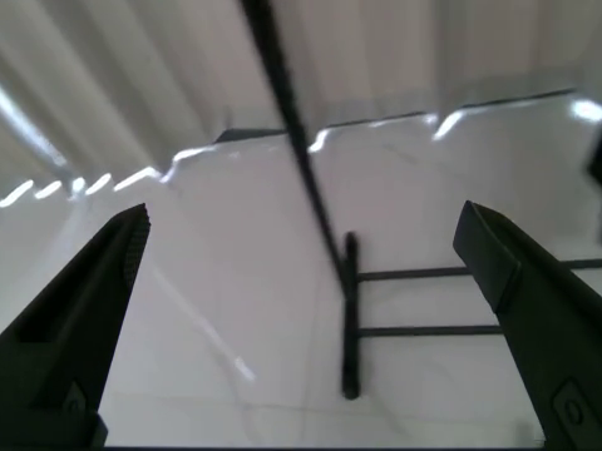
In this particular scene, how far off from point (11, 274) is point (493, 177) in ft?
4.98

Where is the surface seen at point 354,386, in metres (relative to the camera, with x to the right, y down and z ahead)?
(0.104, 0.320, 0.814)

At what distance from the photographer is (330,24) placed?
3.721 feet

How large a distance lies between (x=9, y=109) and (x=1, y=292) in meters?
0.61

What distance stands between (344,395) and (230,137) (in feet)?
3.19

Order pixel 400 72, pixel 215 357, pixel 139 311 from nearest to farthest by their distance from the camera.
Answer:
1. pixel 215 357
2. pixel 139 311
3. pixel 400 72

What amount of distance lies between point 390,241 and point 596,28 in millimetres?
738

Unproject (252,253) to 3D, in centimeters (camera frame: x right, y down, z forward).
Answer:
(-13.5, 7.9, 111.7)

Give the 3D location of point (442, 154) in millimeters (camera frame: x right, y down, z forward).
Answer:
(400, -202, 1196)

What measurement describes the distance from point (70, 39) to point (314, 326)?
3.370 ft

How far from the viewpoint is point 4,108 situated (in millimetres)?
1277

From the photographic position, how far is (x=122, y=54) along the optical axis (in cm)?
121.9

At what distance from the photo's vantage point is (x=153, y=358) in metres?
0.98

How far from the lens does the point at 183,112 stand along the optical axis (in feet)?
4.53

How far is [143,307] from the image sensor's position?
1087mm

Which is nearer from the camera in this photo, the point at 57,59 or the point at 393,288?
the point at 393,288

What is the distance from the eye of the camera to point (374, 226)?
1090 mm

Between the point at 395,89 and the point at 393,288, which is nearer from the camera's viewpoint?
the point at 393,288

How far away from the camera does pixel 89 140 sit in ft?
4.54

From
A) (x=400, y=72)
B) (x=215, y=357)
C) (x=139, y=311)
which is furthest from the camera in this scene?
(x=400, y=72)

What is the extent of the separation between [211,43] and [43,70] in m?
0.52

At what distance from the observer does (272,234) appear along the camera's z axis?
3.756 ft

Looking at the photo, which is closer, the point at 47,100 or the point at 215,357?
the point at 215,357
